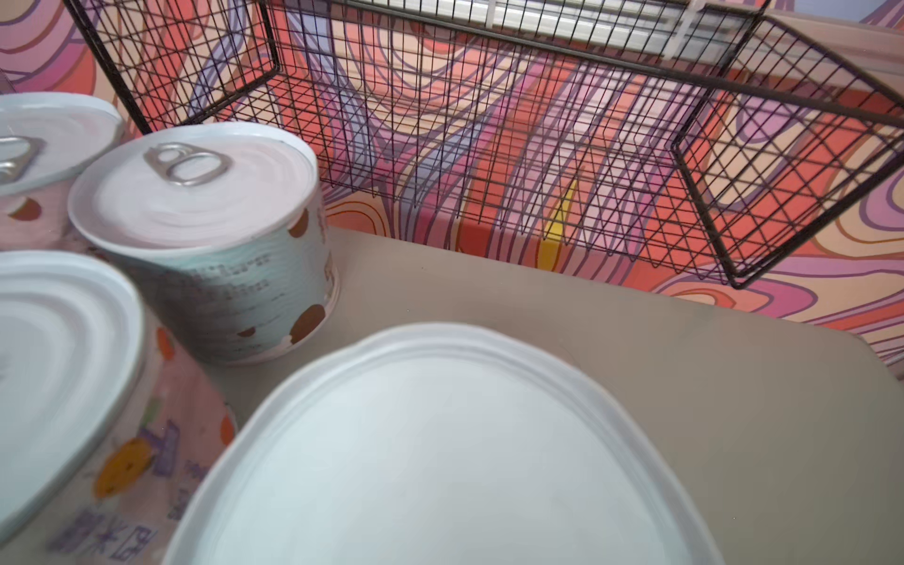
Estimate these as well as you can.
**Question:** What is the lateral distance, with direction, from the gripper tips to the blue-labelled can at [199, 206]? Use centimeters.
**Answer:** Left 7.8 centimeters.

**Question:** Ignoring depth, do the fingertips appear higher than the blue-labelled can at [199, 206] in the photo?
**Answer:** No.

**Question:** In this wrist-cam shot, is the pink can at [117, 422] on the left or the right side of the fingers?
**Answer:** Left.

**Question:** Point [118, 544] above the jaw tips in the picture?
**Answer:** No.

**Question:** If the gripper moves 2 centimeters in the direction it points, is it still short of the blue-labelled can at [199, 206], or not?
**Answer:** Yes.

